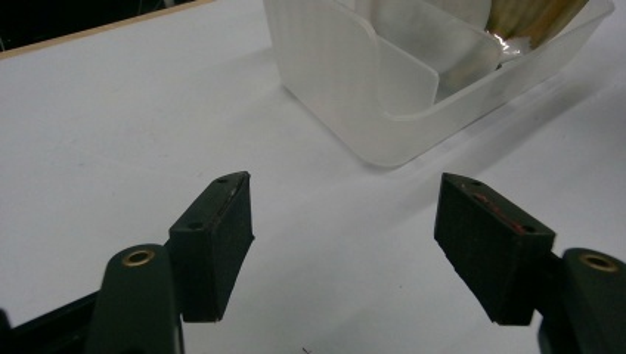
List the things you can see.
Two gripper fingers, a translucent plastic bin, a shiny brownish item, a white surface
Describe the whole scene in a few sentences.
Two dark gripper fingers are held apart above a plain white surface. Beyond them is a translucent whitish plastic bin with a low, cut-out front, and something brownish and shiny is partly visible inside it. A strip of the surface's brown edge and a dark area show at the top left.
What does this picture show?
It shows an open dark gripper over a white surface, with a translucent plastic bin in front of it.
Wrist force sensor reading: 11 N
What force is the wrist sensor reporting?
The wrist sensor is reporting 11 N.
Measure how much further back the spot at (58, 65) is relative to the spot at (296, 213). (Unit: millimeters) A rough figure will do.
~97 mm
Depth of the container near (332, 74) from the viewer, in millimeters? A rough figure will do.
~177 mm
